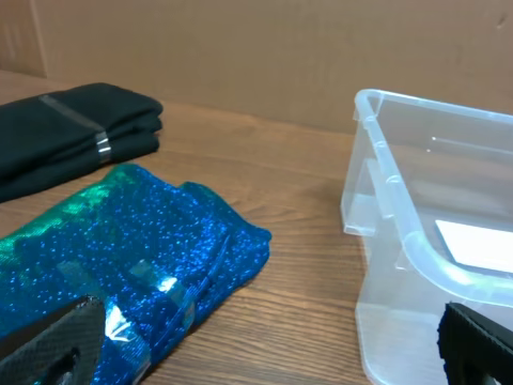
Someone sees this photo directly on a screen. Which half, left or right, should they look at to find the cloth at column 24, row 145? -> left
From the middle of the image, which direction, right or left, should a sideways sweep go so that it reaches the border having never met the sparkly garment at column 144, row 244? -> right
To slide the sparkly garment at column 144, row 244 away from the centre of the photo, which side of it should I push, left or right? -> right
